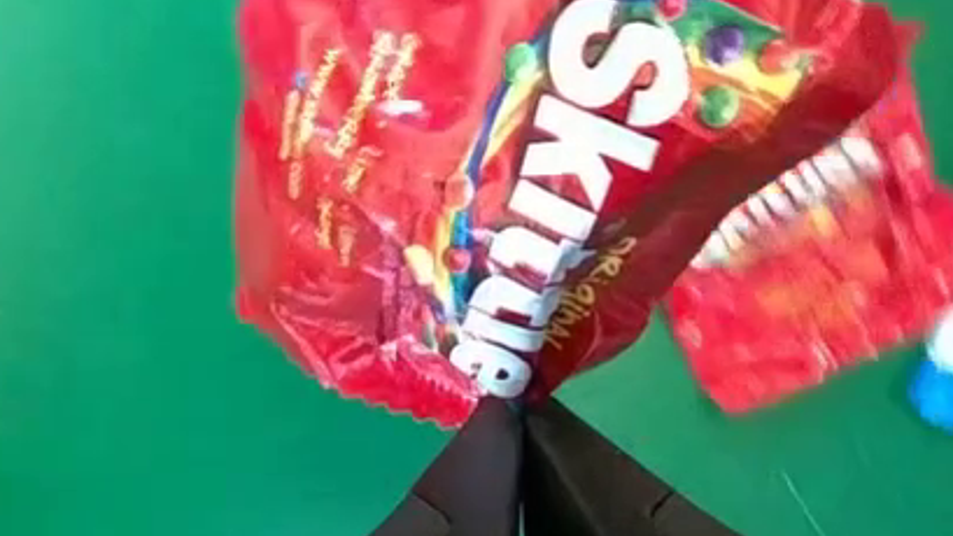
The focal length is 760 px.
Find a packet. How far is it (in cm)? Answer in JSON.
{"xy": [546, 71], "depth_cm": 7.8}
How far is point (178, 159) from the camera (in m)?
0.21
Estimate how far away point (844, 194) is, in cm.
19.3
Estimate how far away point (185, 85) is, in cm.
21.4
